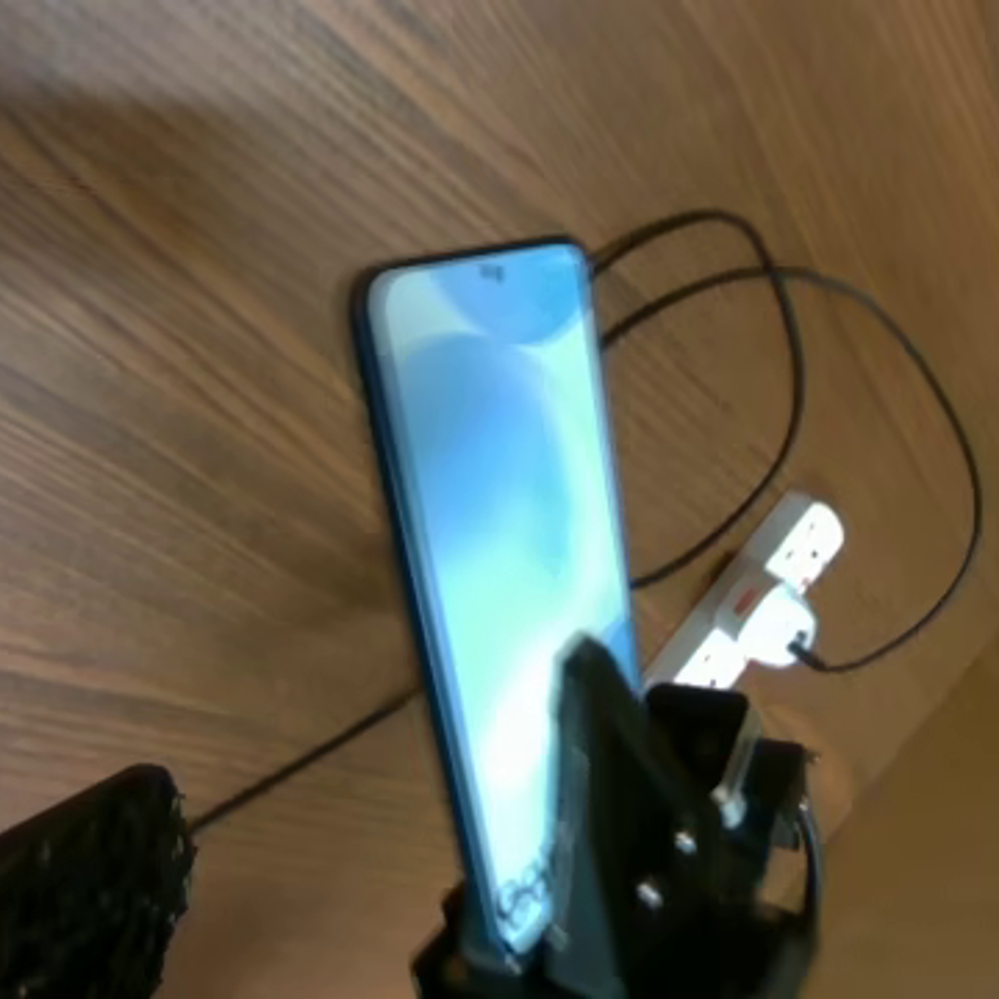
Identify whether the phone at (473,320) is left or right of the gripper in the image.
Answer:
Left.
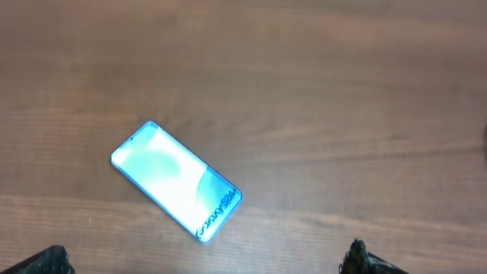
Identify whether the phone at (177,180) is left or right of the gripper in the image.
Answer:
Left.
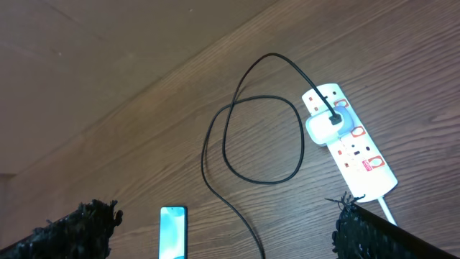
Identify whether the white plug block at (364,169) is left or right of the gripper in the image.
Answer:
Right.
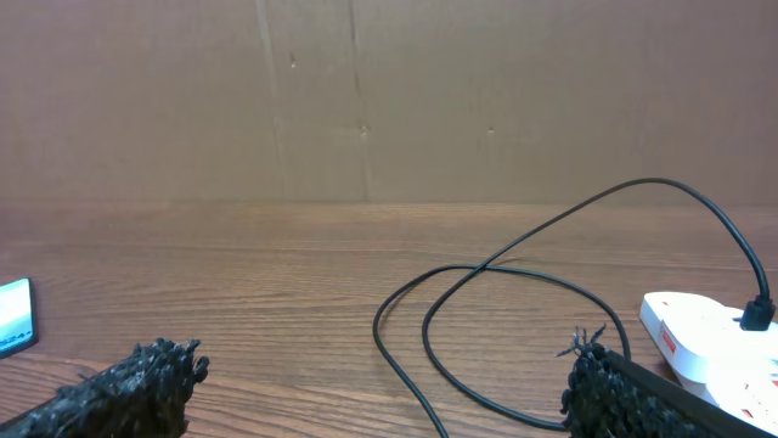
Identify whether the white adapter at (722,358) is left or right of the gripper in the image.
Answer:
Right.
